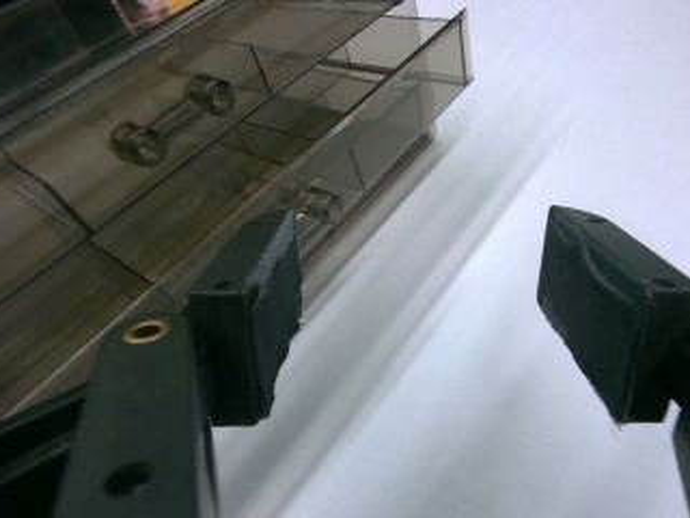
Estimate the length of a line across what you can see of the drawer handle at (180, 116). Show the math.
Physical span ≈ 3.6 cm
Endpoints: (120, 156), (230, 84)
Apparent span = √((230 - 120)² + (156 - 84)²) = 131 px
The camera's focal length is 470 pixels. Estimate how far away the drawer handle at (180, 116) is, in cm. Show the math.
Depth = focal length · physical span / apparent span = 470 · 3.6 / 131 = 12.9 cm
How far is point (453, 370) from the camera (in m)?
0.154
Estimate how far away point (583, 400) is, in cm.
13.8
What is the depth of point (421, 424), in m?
0.144
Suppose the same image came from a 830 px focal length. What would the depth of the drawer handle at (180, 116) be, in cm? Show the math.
Depth = focal length · physical span / apparent span = 830 · 3.6 / 131 = 22.8 cm
